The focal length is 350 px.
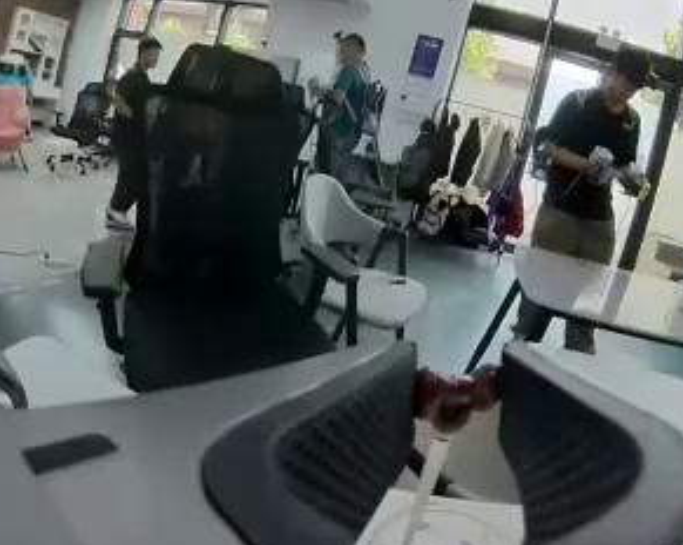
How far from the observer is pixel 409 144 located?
3.404 meters

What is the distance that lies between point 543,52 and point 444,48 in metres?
1.072

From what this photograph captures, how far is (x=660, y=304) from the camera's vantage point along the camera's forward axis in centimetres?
78.3

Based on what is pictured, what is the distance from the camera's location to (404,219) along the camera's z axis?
11.684 feet

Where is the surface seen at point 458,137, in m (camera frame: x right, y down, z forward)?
(1.127, -1.326, 3.202)

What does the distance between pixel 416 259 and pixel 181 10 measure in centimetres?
488.3

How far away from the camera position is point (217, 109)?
973 mm

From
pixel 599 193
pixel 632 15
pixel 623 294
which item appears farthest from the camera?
pixel 632 15

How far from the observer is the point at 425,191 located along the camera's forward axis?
3.341 m

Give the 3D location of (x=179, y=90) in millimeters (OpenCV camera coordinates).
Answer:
(-474, -464, 911)

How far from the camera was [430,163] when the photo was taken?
3231 mm

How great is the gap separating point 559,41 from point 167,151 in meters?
3.694

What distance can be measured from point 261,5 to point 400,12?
75.60 inches

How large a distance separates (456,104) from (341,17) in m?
1.608

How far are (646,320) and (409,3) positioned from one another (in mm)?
3689

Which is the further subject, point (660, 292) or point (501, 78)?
point (501, 78)

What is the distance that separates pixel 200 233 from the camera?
1057mm

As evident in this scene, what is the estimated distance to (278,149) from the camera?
1096 millimetres

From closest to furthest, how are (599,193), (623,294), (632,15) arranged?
(623,294) → (599,193) → (632,15)

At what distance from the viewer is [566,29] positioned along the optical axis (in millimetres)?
2519

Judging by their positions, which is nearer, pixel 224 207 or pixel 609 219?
pixel 224 207

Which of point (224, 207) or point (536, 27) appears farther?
point (536, 27)

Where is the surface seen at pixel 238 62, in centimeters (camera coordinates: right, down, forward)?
(-33.6, -58.3, 94.7)
